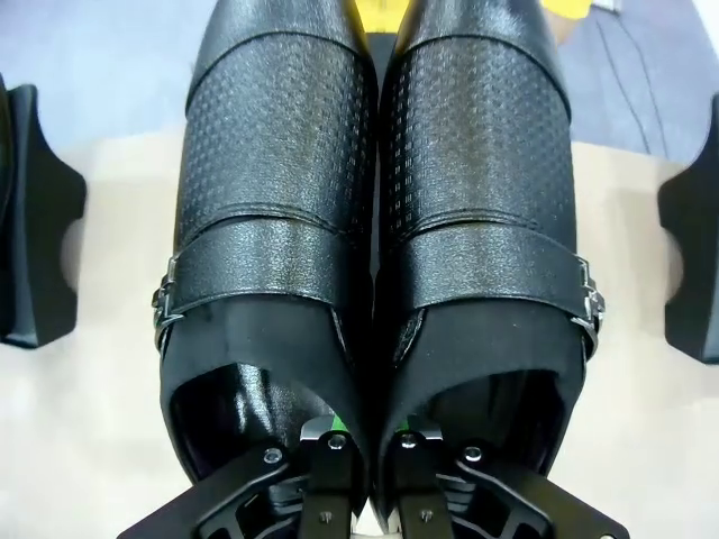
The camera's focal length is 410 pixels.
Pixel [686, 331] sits 29 cm from the camera.
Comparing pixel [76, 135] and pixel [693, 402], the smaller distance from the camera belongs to pixel [693, 402].
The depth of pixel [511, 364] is 9 cm.
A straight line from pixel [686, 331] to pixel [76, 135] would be 189 cm long.
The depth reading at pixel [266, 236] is 10 cm.
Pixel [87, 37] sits 135 cm from the camera.
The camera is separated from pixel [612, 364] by 33 cm.
